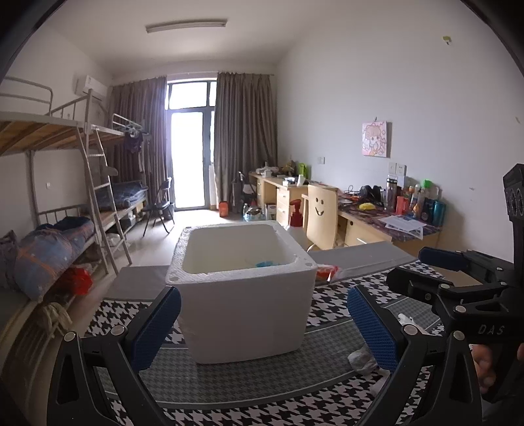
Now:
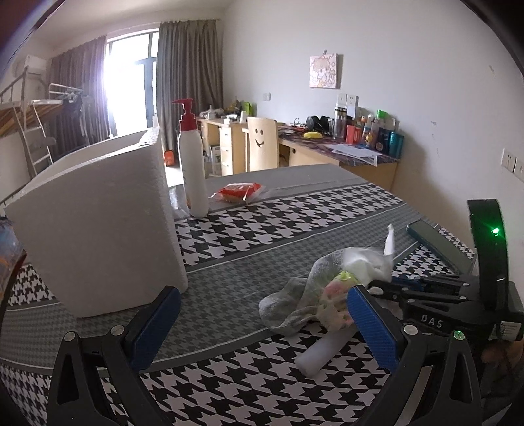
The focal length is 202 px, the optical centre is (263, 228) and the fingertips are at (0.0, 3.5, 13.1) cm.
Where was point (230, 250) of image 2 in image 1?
[323, 320]
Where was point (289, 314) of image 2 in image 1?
[367, 362]
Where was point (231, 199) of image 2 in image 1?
[317, 278]
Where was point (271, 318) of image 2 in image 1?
[357, 364]
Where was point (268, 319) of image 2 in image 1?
[355, 365]
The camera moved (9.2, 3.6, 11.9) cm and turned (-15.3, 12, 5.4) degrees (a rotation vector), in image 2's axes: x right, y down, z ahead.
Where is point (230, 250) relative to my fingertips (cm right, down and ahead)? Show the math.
In image 1: (323, 320)
Lens distortion: too large to triangulate
Depth ≈ 27.0 cm
Right of the camera = (x - centre x) * depth / focal length = (230 - 263) * 27.0 / 202 = -4.4 cm
Down from the camera = (y - centre y) * depth / focal length = (250 - 228) * 27.0 / 202 = 2.9 cm
From the fingertips = (right, down, depth) - fingertips = (-4.4, 2.9, 27.0) - (0.0, 3.5, 13.1) = (-4.4, -0.6, 13.9) cm
Between the fingers? no
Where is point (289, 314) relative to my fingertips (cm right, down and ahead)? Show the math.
In image 1: (367, 362)
Lens distortion: too large to triangulate
Depth ≈ 18.1 cm
Right of the camera ≈ 2.5 cm
Down from the camera ≈ 8.2 cm
From the fingertips = (right, down, depth) - fingertips = (2.5, 8.2, 18.1) - (0.0, 3.5, 13.1) = (2.5, 4.7, 5.0) cm
Between the fingers? no
